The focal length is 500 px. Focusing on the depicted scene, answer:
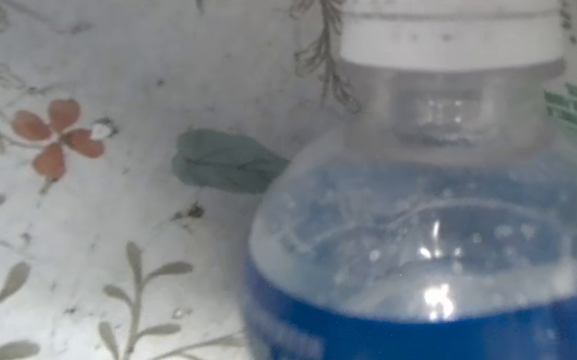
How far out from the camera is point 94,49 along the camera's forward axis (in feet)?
0.360

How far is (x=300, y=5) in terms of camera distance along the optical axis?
0.102 meters

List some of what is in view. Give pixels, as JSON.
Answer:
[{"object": "blue-labelled bottle", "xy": [448, 345]}]

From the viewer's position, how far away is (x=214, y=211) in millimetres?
118

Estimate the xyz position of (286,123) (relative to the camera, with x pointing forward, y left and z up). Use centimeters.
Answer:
(11.1, 0.0, 1.1)

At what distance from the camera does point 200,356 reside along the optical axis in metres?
0.130

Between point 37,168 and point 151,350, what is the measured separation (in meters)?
0.043

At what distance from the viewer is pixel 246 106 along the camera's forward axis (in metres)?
0.110

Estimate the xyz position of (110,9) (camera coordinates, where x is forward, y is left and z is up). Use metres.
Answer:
(0.107, 0.032, 0.031)

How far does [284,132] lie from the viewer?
0.365ft

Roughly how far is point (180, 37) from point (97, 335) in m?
0.063

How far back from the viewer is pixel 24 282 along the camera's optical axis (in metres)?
0.127

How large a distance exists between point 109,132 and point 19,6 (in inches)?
1.04

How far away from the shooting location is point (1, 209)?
122 millimetres
